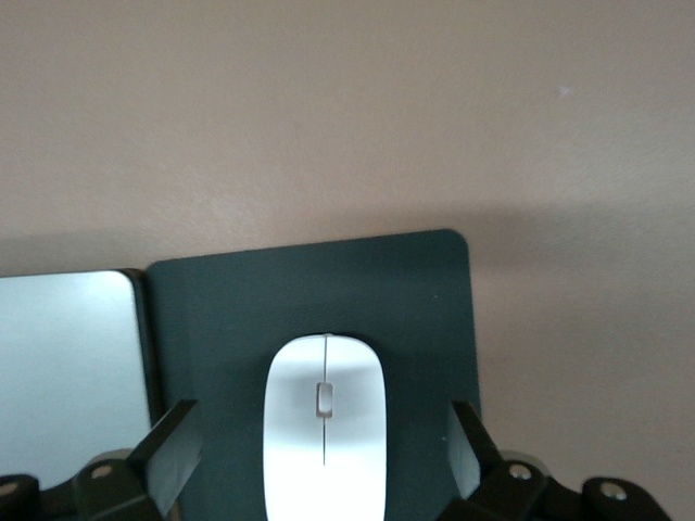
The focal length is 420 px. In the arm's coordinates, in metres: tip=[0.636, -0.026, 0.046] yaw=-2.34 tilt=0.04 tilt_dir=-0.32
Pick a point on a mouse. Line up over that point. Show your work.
Mouse: pixel (324, 406)
Where the gripper would land: (330, 394)
Error right in the image ≈ -0.003 m
Error up in the image ≈ -0.006 m
Image right, in the arm's axes = (cos(yaw), sin(yaw)) = (cos(-2.34), sin(-2.34)) = (-0.696, -0.718)
Image up, in the arm's axes = (-sin(yaw), cos(yaw)) = (0.718, -0.696)
Move = error right * image right + error up * image up = -0.003 * (-0.696, -0.718) + (-0.006) * (0.718, -0.696) = (-0.002, 0.006) m
Goal = tip + move = (0.636, -0.026) + (-0.002, 0.006) = (0.634, -0.020) m
Length of the move = sqrt((-0.002)^2 + 0.006^2) = 0.006 m
Lined up before the move (within 0.02 m)? 0.006 < 0.02, so yes
